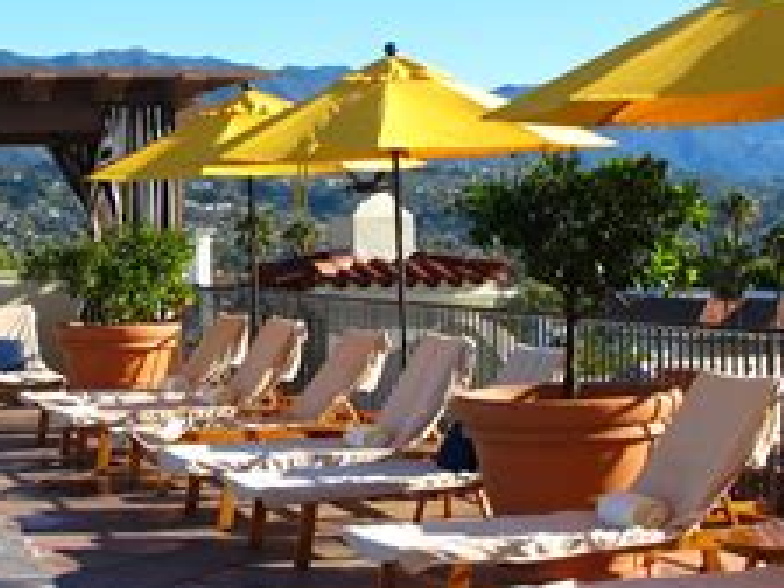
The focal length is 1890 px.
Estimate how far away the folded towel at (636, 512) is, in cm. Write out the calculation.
Opposite edges: (595, 509), (668, 509)
Actual size ≈ 24.7 cm
Size in pixels = 668 − 595 = 73 px
Distance = focal length × actual size ÷ size in pixels = 1890 × 24.7 ÷ 73 = 639.5 cm
